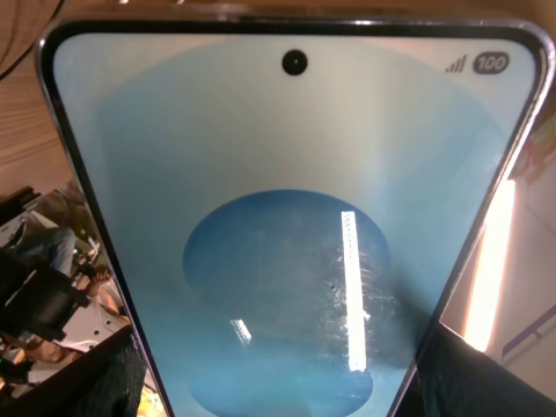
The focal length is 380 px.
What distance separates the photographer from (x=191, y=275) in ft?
0.26

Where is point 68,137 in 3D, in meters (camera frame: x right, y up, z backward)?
(-0.034, 0.012, -0.061)

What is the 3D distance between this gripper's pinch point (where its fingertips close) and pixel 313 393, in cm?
1.7

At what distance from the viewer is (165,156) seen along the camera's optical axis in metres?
0.06

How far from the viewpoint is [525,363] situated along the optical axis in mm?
2226

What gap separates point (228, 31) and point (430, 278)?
60mm

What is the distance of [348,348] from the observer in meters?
0.09

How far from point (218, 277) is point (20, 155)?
0.50 metres

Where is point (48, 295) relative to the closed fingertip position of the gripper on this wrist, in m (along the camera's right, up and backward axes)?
(-0.281, -0.073, -0.361)

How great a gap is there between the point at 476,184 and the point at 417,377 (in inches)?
1.96

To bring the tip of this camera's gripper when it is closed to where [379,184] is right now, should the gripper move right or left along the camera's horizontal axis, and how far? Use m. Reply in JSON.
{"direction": "right", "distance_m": 0.019}

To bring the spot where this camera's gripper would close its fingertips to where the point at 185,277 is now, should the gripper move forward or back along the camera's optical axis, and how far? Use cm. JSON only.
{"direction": "back", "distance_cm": 1.7}

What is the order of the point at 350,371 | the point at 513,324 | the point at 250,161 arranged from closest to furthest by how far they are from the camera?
the point at 250,161, the point at 350,371, the point at 513,324

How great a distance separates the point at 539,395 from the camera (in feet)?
0.19

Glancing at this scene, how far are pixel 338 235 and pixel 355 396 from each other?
2.02 inches

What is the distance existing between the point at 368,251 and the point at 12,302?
51.5 centimetres

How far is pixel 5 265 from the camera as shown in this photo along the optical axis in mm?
463

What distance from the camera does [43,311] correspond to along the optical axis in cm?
44.9

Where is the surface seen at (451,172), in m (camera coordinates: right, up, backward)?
(0.030, 0.006, -0.065)

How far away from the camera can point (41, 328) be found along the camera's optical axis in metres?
0.44

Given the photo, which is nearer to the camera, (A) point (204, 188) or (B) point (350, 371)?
(A) point (204, 188)

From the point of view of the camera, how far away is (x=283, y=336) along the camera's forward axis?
8.6 centimetres

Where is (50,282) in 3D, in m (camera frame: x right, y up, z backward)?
(-0.283, -0.092, -0.463)

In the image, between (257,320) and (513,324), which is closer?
(257,320)

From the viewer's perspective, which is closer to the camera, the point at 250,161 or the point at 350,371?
the point at 250,161

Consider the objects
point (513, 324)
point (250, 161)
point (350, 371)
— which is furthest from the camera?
point (513, 324)

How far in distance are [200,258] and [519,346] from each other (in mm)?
2816
